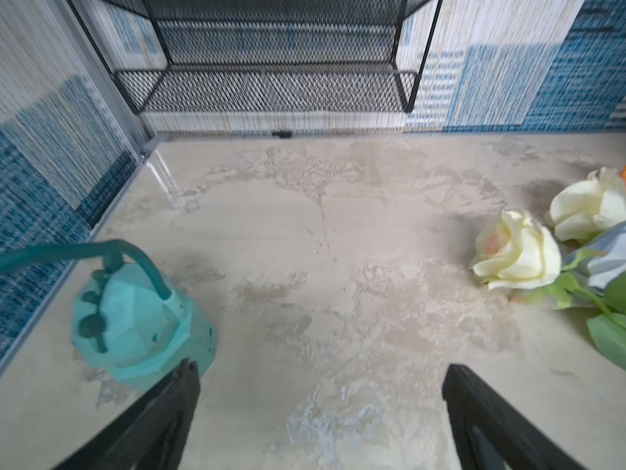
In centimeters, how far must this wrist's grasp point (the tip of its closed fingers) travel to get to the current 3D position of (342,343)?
12.6

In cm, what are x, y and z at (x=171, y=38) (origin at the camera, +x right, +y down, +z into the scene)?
(-18.4, -24.1, 34.5)

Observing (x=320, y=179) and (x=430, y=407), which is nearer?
(x=430, y=407)

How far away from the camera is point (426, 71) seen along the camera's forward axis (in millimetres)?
370

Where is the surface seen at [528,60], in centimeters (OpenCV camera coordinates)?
(30.9, -23.3, 35.6)

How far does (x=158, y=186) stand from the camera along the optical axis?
0.35 metres

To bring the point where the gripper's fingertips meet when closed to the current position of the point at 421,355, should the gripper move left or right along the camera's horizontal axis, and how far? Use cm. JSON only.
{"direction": "right", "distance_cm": 8.2}

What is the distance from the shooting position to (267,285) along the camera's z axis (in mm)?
252

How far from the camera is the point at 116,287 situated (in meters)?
0.14

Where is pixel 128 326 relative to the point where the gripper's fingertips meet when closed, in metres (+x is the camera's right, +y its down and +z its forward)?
(-0.100, -0.003, 0.047)

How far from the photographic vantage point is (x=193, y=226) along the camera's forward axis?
0.995 feet

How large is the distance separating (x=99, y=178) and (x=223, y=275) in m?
0.28

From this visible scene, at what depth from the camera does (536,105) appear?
398 mm

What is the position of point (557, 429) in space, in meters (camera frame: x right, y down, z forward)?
(0.165, 0.122, 0.173)

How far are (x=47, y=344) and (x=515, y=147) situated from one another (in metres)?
0.57

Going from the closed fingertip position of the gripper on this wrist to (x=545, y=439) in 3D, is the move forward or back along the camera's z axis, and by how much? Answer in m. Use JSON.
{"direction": "back", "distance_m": 0.037}

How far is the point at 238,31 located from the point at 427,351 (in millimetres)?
403

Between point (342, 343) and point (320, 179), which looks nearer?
point (342, 343)

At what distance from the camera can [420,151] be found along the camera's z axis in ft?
1.22

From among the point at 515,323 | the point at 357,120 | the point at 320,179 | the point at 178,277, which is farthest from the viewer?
the point at 357,120

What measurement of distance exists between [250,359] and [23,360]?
185 millimetres

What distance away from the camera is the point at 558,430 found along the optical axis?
6.80 inches

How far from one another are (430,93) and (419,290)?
0.30 m

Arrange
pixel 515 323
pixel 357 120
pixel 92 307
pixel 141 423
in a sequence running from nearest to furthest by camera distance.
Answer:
pixel 141 423 < pixel 92 307 < pixel 515 323 < pixel 357 120

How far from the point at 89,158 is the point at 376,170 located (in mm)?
396

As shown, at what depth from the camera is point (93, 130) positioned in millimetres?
379

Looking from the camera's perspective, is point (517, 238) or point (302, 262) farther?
point (302, 262)
